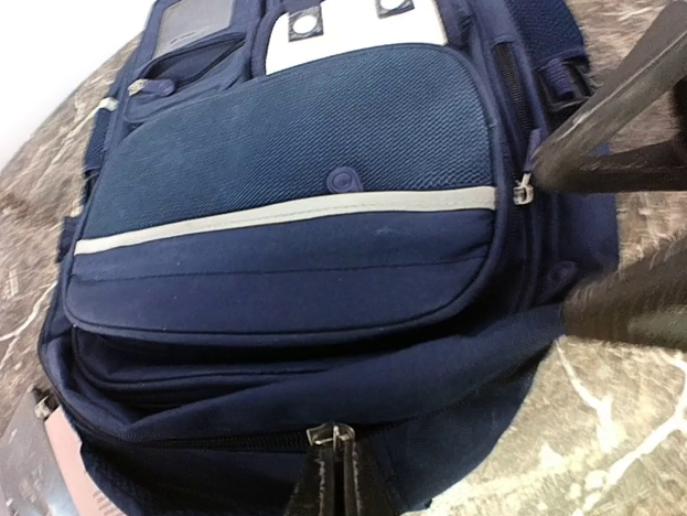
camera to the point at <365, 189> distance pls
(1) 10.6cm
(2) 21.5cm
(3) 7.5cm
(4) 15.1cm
(4)
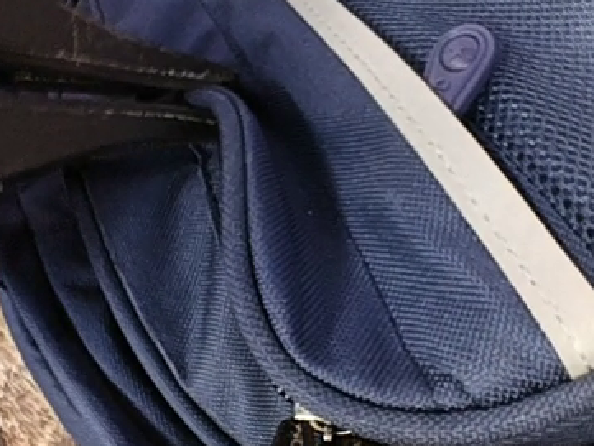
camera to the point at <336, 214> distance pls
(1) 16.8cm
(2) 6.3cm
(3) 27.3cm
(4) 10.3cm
(4)
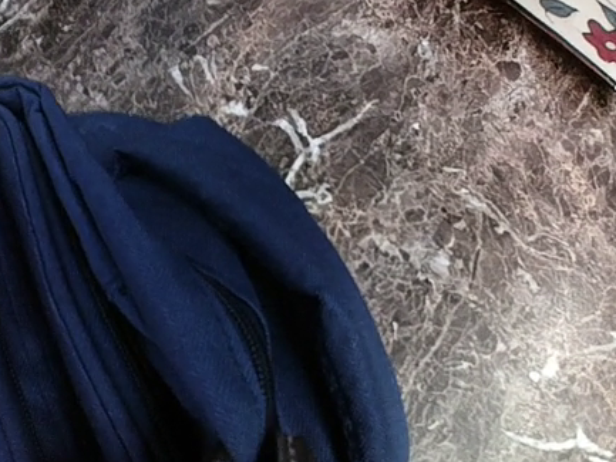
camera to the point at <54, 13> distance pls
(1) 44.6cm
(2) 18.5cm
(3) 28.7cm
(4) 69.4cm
(3)
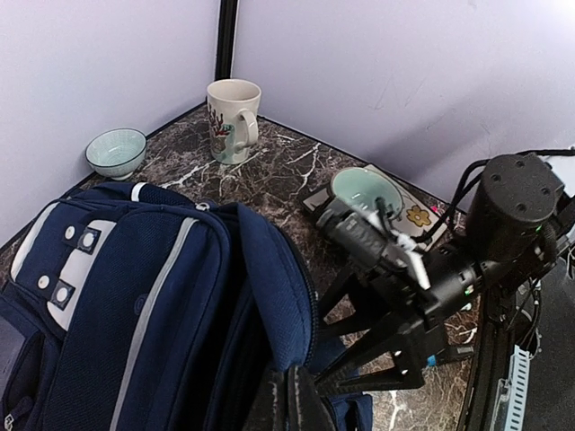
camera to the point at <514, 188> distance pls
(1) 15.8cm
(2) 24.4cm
(1)
